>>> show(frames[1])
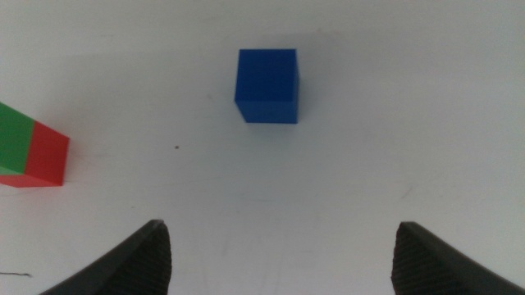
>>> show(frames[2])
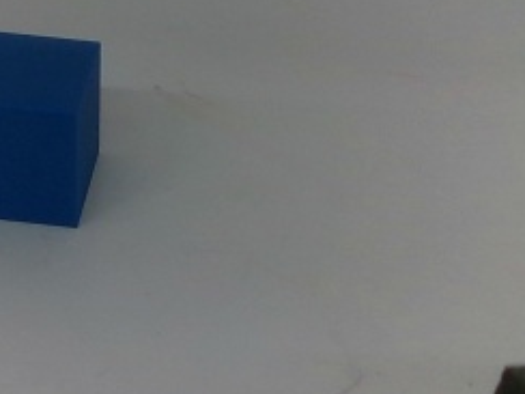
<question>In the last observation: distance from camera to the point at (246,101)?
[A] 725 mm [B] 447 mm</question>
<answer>B</answer>
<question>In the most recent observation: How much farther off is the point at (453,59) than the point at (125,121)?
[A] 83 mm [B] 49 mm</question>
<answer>A</answer>
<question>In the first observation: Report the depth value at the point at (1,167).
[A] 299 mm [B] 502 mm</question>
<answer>A</answer>
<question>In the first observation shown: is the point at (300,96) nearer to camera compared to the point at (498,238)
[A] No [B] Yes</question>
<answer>A</answer>
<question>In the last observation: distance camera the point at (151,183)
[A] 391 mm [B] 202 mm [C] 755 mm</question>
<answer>A</answer>
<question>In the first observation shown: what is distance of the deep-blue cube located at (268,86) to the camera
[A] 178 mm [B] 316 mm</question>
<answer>B</answer>
